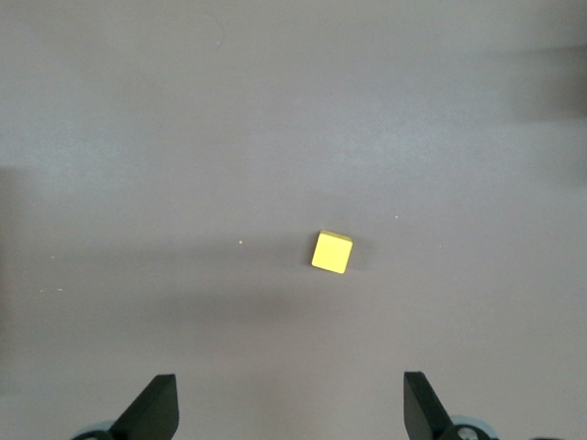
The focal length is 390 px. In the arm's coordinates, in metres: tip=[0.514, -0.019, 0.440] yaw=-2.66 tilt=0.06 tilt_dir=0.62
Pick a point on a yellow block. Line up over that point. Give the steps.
Yellow block: pixel (332, 250)
Where the gripper would land: (322, 247)
Offset right in the picture ≈ 0.013 m
Offset up in the picture ≈ -0.006 m
Picture right, in the arm's axes = (cos(yaw), sin(yaw)) = (cos(-2.66), sin(-2.66)) = (-0.886, -0.463)
Picture up, in the arm's axes = (-sin(yaw), cos(yaw)) = (0.463, -0.886)
Move = offset right * picture right + offset up * picture up = 0.013 * (-0.886, -0.463) + (-0.006) * (0.463, -0.886) = (-0.014, -0.001) m
New position = tip + move = (0.514, -0.019) + (-0.014, -0.001) = (0.500, -0.020) m
Distance to move = sqrt((-0.014)^2 + (-0.001)^2) = 0.014 m
Lined up to begin with (within 0.02 m)? 0.014 < 0.02, so yes
